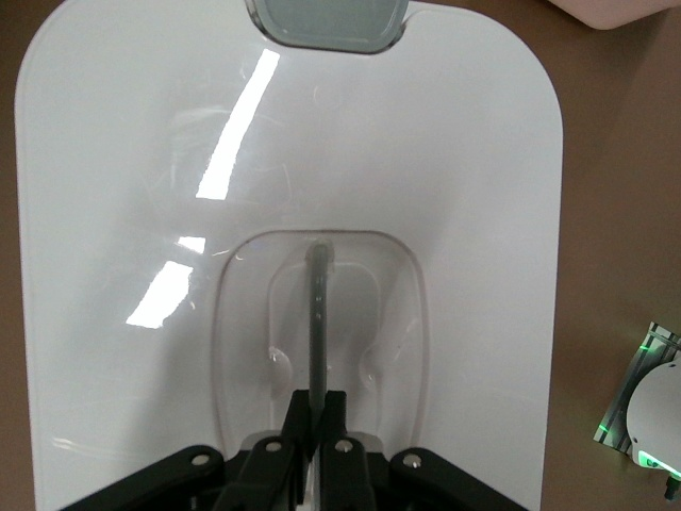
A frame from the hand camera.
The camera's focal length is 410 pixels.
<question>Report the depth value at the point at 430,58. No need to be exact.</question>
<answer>18 cm</answer>
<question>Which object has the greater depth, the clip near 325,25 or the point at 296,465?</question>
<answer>the clip near 325,25</answer>
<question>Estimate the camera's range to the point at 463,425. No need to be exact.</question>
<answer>21 cm</answer>
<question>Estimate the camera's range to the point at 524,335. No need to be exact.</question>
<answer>21 cm</answer>
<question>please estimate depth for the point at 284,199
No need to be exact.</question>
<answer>19 cm</answer>
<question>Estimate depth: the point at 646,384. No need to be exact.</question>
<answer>59 cm</answer>
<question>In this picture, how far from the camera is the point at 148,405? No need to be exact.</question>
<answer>18 cm</answer>
